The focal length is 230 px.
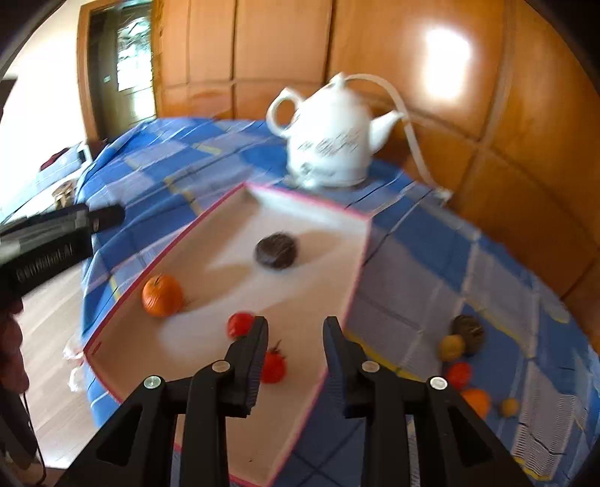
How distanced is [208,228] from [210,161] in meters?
0.207

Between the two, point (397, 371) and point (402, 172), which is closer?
point (397, 371)

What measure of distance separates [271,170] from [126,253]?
293 mm

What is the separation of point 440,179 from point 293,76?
17.99 inches

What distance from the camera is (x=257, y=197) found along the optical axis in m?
0.323

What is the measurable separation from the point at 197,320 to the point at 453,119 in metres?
0.527

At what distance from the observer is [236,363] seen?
0.080m

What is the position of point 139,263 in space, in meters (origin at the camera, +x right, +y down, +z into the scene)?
(-0.192, 0.002, 0.237)

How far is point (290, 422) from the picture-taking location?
0.143 metres

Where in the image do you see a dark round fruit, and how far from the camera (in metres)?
[276,251], 0.231 metres

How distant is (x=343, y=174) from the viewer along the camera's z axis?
352mm

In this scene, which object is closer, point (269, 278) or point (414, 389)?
point (414, 389)

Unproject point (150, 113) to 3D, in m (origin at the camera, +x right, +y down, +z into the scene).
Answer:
(-2.472, -2.524, 2.739)

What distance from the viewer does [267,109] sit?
596 mm

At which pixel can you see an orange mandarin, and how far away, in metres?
(161, 295), 0.174 metres

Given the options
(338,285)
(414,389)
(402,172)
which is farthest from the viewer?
(402,172)

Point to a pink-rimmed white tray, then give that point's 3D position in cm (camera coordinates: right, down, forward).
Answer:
(358, 262), at (6.4, 0.1, 22.7)

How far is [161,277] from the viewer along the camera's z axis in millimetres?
182

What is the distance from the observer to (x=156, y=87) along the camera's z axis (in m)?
1.575

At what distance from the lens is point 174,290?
18.4 cm

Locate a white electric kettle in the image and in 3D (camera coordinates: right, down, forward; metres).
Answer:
(330,139), at (0.053, -0.185, 0.311)
